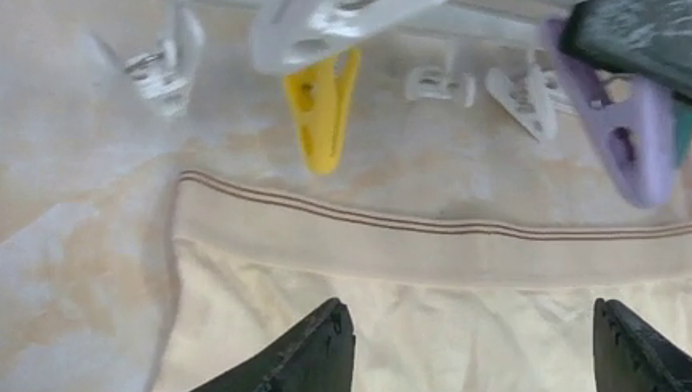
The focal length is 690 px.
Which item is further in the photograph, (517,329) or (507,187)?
(507,187)

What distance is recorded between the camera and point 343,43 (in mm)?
147

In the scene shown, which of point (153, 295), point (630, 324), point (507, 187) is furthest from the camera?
point (507, 187)

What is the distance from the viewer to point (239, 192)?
1.008 feet

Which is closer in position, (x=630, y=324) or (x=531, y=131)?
(x=630, y=324)

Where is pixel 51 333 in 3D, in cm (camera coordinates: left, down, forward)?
(10.4, 5.0, 26.8)

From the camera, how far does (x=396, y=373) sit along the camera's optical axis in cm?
30.3

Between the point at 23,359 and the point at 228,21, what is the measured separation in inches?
6.55

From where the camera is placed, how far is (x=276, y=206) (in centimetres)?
31.0

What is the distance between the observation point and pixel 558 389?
0.329 metres

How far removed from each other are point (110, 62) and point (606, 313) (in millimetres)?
244

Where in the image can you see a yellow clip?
(322,107)

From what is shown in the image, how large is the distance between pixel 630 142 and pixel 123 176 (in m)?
0.204

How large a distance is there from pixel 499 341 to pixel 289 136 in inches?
5.50

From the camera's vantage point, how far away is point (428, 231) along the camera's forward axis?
1.096 feet

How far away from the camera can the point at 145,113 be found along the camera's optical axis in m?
0.306

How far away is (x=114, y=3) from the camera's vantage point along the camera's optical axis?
1.040 feet

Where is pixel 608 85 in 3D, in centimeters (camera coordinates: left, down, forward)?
(-6.8, -2.9, 17.2)
